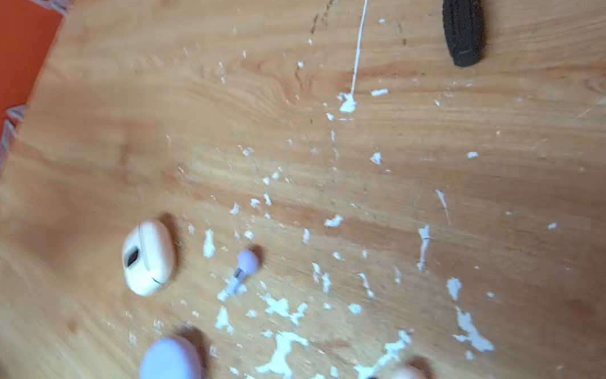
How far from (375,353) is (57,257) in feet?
1.156

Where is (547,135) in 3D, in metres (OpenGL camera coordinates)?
(0.116, 0.025, -0.211)

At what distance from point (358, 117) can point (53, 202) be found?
1.250 feet

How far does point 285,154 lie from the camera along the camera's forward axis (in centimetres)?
28.0

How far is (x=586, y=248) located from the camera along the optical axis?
19.1cm

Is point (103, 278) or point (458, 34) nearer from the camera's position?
point (458, 34)

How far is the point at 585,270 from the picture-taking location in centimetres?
18.9

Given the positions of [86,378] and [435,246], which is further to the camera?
[86,378]

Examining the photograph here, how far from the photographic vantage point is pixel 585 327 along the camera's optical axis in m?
0.183

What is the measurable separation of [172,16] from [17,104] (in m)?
0.397

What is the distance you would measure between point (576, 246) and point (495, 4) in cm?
13.4

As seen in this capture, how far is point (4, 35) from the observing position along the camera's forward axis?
55.8 centimetres

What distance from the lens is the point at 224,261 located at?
27.7 cm

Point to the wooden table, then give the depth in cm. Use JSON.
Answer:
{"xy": [585, 135], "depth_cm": 20.4}

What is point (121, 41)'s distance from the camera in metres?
0.459

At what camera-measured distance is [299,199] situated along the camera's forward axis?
26.4 cm

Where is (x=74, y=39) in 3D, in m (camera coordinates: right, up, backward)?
(-0.358, 0.220, -0.538)

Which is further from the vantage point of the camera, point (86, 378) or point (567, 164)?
point (86, 378)
